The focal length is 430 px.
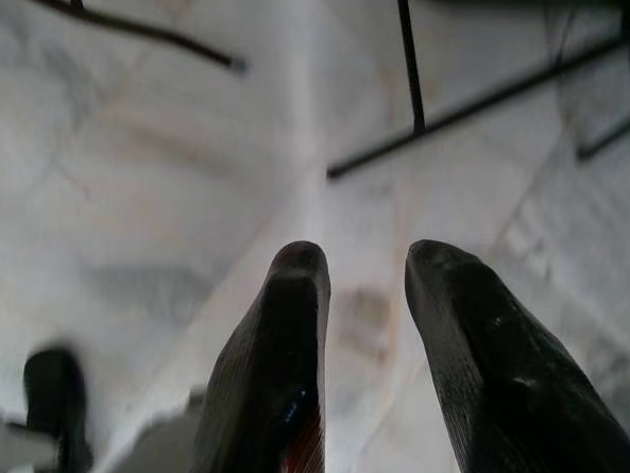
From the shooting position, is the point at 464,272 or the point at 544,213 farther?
the point at 544,213

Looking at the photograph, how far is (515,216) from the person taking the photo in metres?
0.719

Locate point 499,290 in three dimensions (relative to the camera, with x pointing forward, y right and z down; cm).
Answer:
(7.0, 3.1, 0.9)

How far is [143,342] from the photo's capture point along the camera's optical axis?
65.3 cm

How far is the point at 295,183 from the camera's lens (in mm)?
694

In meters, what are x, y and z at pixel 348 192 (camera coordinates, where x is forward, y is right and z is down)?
(0.698, 0.056, -0.072)

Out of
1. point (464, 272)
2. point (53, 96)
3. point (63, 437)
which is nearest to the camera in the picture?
point (464, 272)

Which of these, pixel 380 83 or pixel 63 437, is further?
pixel 380 83

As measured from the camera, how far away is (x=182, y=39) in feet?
2.046

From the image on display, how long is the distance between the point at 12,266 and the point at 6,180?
13.5cm

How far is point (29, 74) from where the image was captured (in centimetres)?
68.8

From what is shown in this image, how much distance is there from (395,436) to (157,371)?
37.8cm

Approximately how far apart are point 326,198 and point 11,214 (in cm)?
49.1

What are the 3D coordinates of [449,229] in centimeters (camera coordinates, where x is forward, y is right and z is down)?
(70.5, 22.5, -1.2)

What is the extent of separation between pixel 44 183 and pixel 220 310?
342 mm

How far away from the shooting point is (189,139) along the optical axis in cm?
69.0

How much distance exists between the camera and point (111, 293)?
65.9 cm

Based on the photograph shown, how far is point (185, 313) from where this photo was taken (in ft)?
2.169

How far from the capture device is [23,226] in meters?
0.663

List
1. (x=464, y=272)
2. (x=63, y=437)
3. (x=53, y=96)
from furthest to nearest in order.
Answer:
(x=53, y=96) > (x=63, y=437) > (x=464, y=272)

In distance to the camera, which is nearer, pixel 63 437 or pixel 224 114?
pixel 63 437

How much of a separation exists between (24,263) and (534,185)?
2.756 feet

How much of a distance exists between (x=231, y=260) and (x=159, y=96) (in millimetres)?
295
